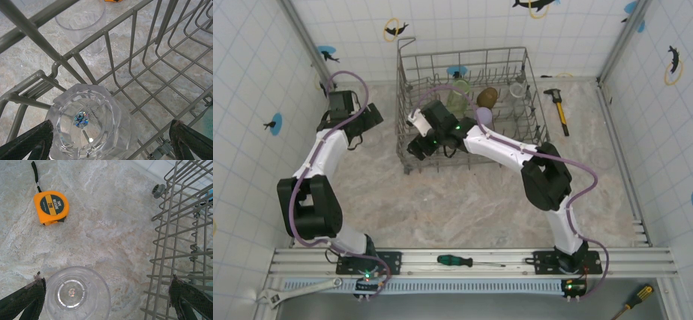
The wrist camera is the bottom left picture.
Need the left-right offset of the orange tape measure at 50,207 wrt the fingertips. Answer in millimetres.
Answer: left by 102 mm
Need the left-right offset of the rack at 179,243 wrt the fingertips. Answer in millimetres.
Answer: right by 187 mm
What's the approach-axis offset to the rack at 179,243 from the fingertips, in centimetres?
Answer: roughly 22.4 cm
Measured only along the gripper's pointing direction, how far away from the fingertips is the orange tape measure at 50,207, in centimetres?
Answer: roughly 16.5 cm
